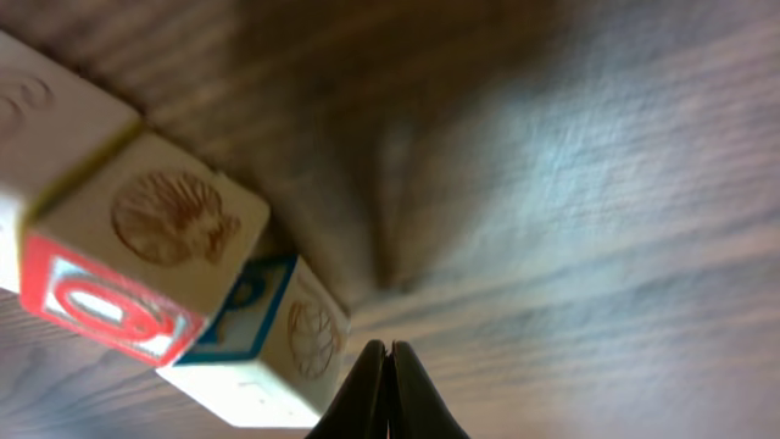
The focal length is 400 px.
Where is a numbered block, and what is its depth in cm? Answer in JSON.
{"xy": [139, 244], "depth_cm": 6.8}
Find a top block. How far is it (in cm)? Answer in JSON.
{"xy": [63, 121], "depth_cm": 6.8}
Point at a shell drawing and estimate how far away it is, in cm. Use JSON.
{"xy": [172, 224], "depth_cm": 7.3}
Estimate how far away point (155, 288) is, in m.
0.066
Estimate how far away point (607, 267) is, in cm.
8.8
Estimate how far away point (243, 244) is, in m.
0.080
